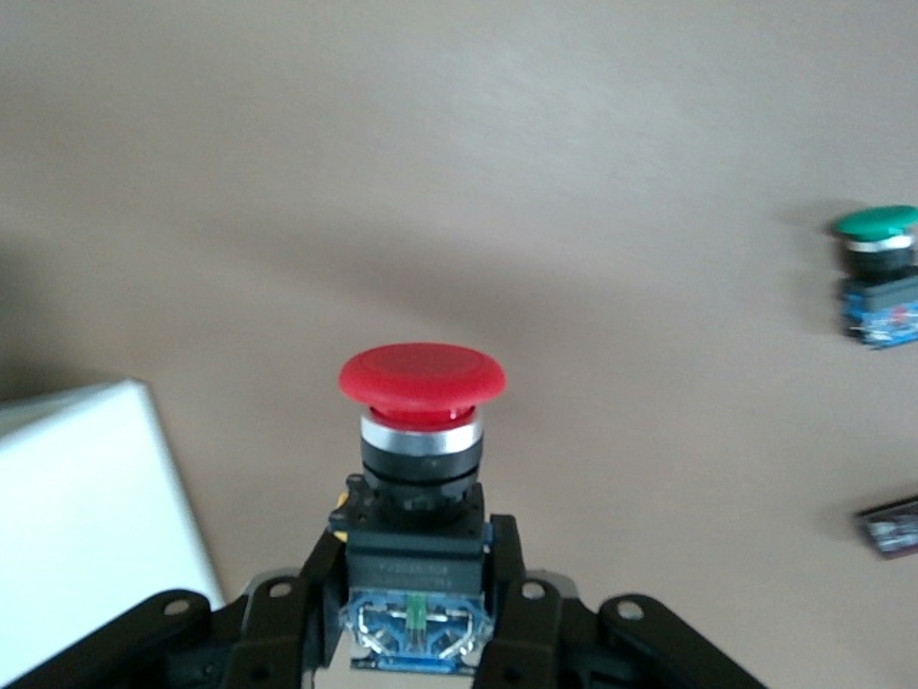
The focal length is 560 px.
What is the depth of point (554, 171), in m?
0.342
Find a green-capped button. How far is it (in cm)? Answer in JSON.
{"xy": [881, 223], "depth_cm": 30.8}
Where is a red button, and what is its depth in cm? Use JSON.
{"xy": [422, 386], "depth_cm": 13.2}
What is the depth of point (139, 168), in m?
0.365
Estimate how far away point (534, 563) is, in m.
0.420
